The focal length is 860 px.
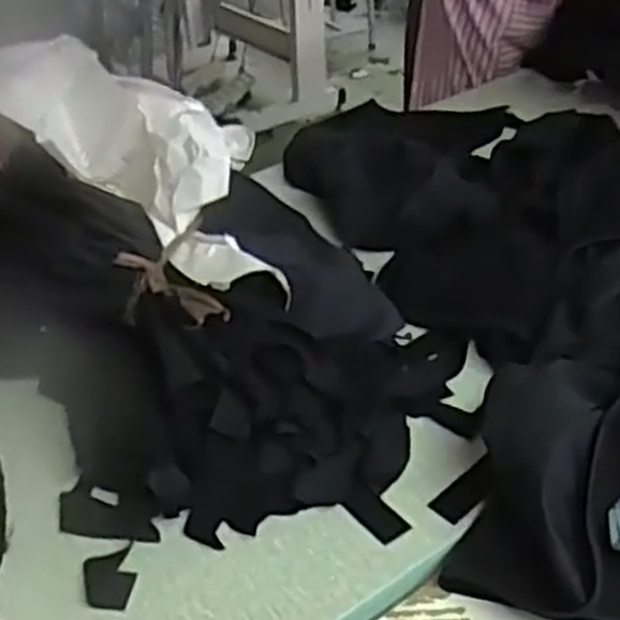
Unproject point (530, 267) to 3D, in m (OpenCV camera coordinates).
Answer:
(0.198, -0.038, 0.778)

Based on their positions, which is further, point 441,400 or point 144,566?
point 441,400

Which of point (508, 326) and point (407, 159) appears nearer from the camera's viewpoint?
point (508, 326)

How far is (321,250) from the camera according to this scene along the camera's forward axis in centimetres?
75.6

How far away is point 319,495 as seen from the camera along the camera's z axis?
27.09 inches

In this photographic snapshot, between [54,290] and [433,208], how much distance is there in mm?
415

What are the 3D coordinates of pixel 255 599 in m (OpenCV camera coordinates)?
(-0.039, 0.209, 0.623)

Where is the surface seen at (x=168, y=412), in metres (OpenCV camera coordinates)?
(-0.113, 0.082, 0.683)

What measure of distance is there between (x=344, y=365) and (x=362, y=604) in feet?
0.655

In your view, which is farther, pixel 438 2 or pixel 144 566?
pixel 438 2

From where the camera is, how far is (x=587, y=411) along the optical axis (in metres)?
0.624

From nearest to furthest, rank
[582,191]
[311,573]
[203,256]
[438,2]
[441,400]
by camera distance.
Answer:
[311,573] → [203,256] → [441,400] → [582,191] → [438,2]

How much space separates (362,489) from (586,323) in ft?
0.777

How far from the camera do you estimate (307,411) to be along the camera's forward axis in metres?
0.697

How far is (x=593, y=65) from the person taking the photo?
1.331 metres

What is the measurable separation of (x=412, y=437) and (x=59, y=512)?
0.300 meters

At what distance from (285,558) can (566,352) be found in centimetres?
29.2

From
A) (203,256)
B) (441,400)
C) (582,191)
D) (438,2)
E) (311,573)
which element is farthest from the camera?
(438,2)

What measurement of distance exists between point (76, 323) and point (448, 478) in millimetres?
344

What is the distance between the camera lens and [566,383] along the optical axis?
634mm

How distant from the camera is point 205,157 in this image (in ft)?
2.377

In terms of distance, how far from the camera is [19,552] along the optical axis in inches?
26.10

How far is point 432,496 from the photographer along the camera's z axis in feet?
2.259
